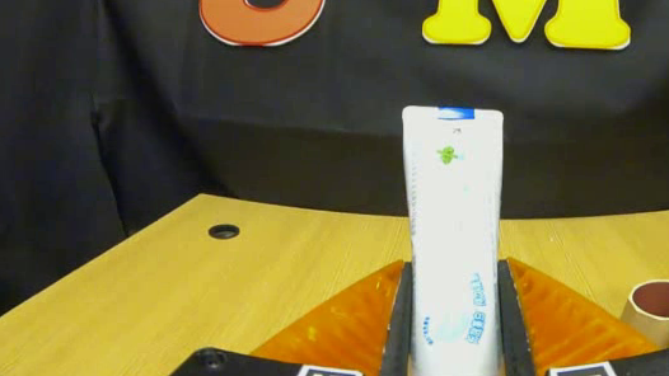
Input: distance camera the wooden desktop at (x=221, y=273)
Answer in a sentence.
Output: That's 20.9 in.
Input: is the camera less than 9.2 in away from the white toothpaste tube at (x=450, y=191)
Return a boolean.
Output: True
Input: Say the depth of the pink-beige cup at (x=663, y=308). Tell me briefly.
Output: Estimated at 10.8 in.
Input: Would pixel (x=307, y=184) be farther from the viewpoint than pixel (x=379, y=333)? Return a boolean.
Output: True
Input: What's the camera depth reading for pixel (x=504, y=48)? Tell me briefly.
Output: About 21.1 in.
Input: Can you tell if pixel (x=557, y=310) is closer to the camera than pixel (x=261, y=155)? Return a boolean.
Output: True
